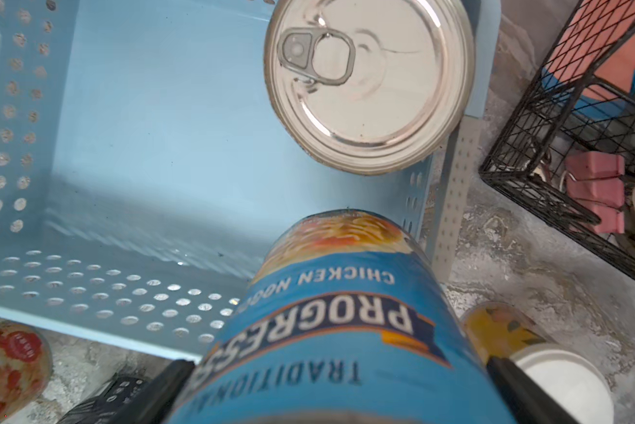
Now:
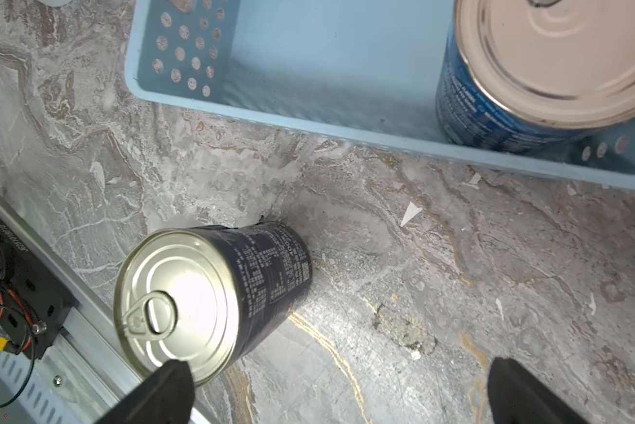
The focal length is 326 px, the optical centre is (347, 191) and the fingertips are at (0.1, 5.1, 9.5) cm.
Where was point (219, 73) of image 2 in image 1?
[36, 198]
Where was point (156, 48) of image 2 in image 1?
out of view
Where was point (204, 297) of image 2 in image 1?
out of view
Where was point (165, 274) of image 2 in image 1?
out of view
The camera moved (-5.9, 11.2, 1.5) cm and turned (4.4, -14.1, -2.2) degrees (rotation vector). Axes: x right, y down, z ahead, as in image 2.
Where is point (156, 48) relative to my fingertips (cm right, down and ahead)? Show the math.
Same point in image 1: out of view, so can't triangulate
Depth ~ 21.9 cm
Right of the camera ~ -12.8 cm
Down from the camera ~ -8.9 cm
From the fingertips = (right, down, depth) - fingertips = (-12.8, -8.9, 21.9) - (0.1, 5.1, 9.5) = (-12.9, -14.0, 12.4) cm
Would the fingertips close on that exact spot? no
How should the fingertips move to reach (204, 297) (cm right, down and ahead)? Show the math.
Same point in image 1: out of view, so can't triangulate
Depth ~ 16.2 cm
Right of the camera ~ -7.0 cm
Down from the camera ~ 4.9 cm
From the fingertips = (right, down, depth) - fingertips = (-7.0, 4.9, 16.2) - (0.1, 5.1, 9.5) = (-7.1, -0.2, 6.7) cm
Would the fingertips close on that exact spot? no
